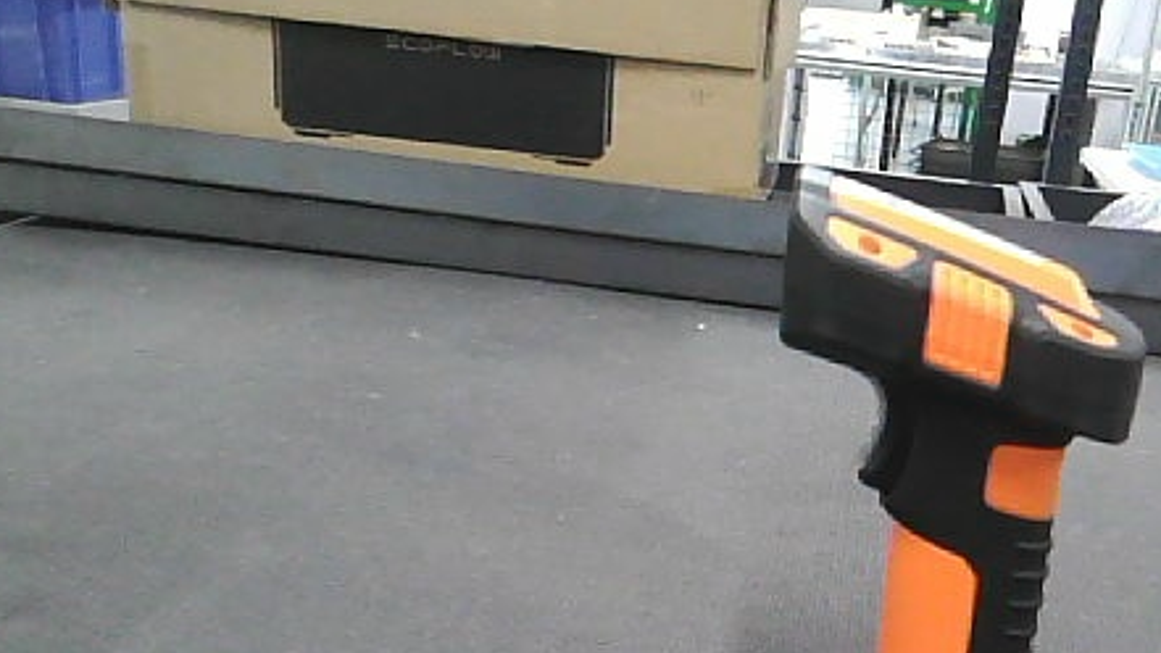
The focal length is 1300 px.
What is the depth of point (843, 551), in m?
0.57
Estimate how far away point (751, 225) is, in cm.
93.8
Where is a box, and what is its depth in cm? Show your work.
Pixel: (319, 9)
Endpoints: (127, 26), (796, 26)
Size in the image = 796 - 127 = 669 px
Actual size ≈ 49.3 cm
Distance = focal length * actual size / size in the image = 1300 * 49.3 / 669 = 95.8 cm
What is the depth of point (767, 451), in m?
0.68
